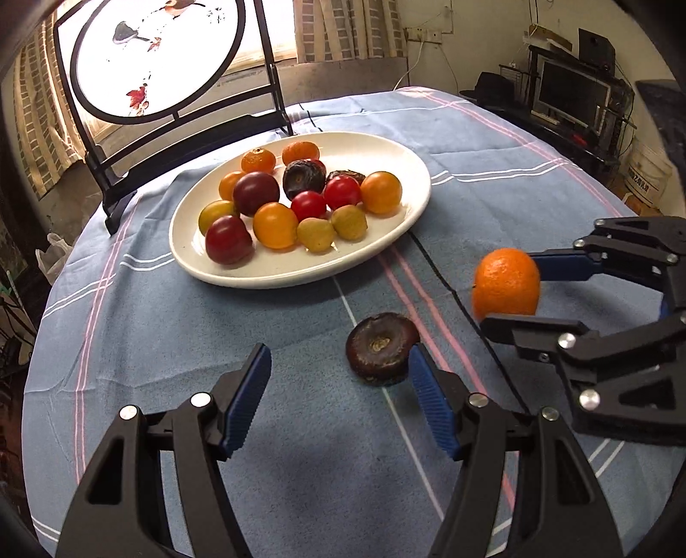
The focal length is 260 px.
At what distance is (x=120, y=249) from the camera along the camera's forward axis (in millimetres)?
263

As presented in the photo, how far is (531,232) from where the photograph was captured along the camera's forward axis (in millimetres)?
203

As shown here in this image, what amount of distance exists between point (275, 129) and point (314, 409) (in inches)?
19.23

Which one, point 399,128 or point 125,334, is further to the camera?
point 399,128

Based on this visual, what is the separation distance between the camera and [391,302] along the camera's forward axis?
17.5 centimetres

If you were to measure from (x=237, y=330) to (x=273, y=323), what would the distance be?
27mm

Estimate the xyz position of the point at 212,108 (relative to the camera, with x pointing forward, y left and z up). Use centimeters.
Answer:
(31.7, 20.1, 27.7)

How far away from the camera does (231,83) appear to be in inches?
29.85

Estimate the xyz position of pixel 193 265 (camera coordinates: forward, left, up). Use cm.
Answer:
(18.4, 11.4, 1.4)

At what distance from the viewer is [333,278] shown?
195mm

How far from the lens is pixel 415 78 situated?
2.950 ft

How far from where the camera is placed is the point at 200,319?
0.594 feet

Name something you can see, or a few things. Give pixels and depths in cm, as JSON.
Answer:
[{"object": "flattened dark brown wrinkled fruit", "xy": [380, 348], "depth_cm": 13.6}, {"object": "white oval ceramic plate", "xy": [412, 172], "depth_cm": 23.3}]

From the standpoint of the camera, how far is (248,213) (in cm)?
20.7

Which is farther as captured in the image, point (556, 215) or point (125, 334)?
point (556, 215)

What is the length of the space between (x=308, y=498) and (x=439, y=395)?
3.59 inches

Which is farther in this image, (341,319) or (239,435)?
(341,319)

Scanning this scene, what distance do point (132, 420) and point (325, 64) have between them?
120.5 centimetres
